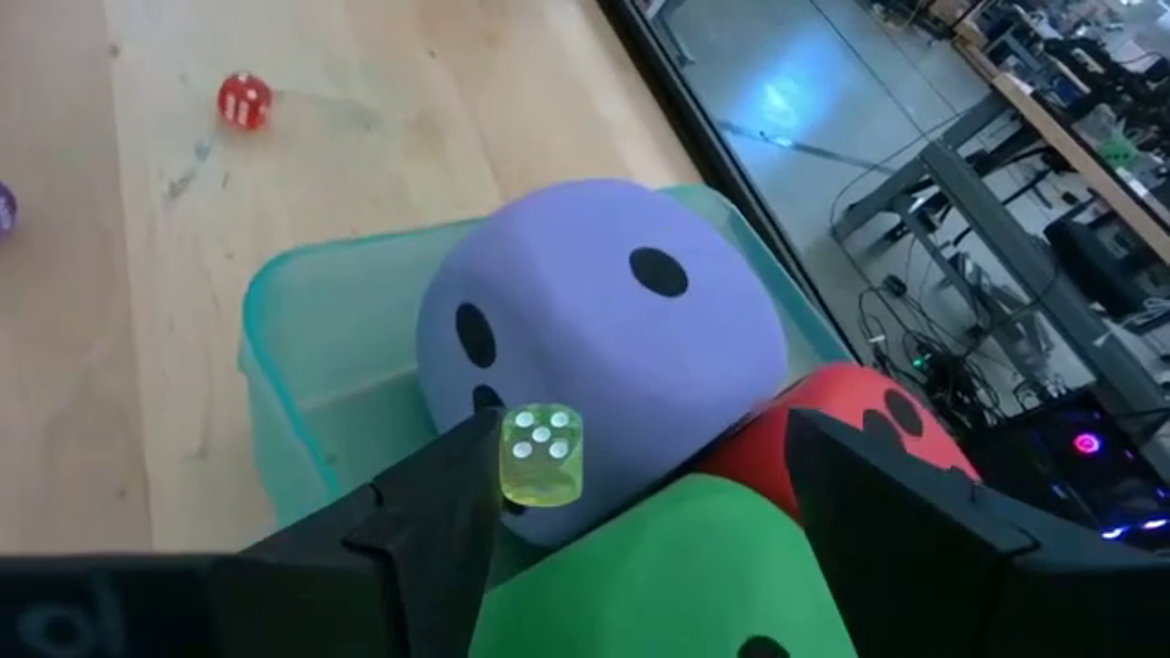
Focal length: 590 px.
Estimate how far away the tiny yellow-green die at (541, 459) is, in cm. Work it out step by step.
Real size ≈ 1.8 cm
Edges: (541, 404), (541, 507)
Size in pixels = 507 - 404 = 103 px
Distance from the camera = focal length × real size / size in pixels = 590 × 1.8 / 103 = 10.3 cm
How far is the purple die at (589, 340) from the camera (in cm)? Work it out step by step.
Real size ≈ 7.7 cm
Edges: (497, 213), (679, 465)
Size in pixels = √((679 - 497)² + (465 - 213)²) = 311 px
Distance from the camera = focal length × real size / size in pixels = 590 × 7.7 / 311 = 14.6 cm
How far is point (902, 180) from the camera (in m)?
2.269
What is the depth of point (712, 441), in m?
0.149
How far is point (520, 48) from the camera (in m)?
0.358
